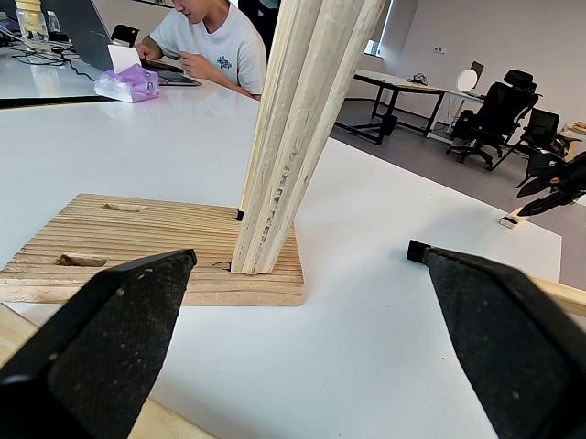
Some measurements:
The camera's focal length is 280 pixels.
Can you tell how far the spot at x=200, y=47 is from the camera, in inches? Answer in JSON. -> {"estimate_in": 44.3}
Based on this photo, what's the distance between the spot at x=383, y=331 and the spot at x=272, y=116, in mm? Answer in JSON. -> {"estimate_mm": 205}
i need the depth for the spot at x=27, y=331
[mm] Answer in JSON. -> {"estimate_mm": 178}
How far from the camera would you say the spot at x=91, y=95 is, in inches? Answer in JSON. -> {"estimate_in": 25.5}
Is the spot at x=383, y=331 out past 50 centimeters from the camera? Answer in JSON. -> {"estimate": false}
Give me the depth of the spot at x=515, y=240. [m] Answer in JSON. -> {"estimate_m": 0.457}
